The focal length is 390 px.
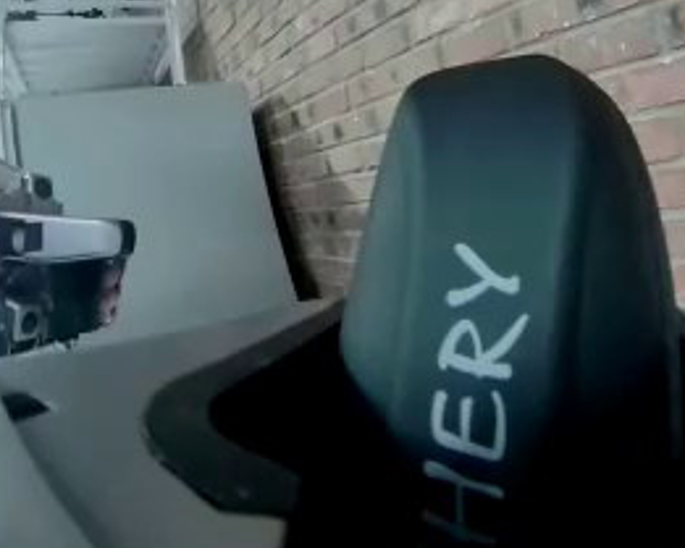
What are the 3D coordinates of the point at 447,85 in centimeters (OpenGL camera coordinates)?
(2.4, 4.6, -9.0)

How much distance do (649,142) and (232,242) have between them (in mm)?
860

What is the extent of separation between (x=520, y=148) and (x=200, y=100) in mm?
954

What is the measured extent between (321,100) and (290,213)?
36.5cm

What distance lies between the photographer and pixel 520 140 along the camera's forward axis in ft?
0.239

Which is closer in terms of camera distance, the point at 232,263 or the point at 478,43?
the point at 478,43

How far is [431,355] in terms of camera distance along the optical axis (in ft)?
0.242

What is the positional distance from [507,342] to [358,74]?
2.346ft

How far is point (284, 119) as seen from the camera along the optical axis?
96.3cm

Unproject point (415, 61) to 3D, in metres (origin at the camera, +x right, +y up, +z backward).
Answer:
(0.096, 0.322, -0.553)

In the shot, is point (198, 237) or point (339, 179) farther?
point (198, 237)

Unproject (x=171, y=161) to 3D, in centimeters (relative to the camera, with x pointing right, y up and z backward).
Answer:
(-37.3, 21.3, -87.4)

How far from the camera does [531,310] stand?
64 mm

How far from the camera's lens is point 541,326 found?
6.3cm

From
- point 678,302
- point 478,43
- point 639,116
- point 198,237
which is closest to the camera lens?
point 639,116

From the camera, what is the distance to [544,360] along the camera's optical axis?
0.207ft

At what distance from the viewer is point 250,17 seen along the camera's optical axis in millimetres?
972

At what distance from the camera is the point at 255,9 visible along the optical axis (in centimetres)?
93.6

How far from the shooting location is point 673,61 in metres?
0.261

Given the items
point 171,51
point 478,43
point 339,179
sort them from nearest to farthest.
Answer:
point 478,43, point 339,179, point 171,51

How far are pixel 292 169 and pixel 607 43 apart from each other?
0.809 metres

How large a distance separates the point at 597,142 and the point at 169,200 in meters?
0.925
